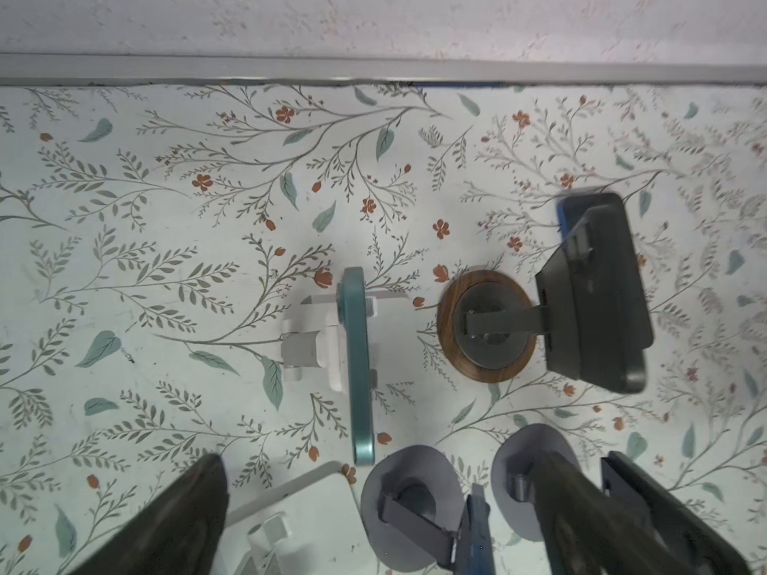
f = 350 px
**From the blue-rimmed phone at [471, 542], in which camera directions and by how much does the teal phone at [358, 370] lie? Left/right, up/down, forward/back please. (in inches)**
left 2.1 inches, up 3.7 inches, back 2.0 inches

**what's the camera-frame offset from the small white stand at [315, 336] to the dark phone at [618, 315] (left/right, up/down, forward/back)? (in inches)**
right 5.1 inches, up 0.9 inches, back 3.5 inches

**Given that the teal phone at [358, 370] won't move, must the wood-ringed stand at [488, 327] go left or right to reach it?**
left

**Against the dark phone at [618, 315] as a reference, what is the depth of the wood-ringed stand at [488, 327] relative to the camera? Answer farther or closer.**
farther

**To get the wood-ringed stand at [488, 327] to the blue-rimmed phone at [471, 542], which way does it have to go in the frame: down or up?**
down

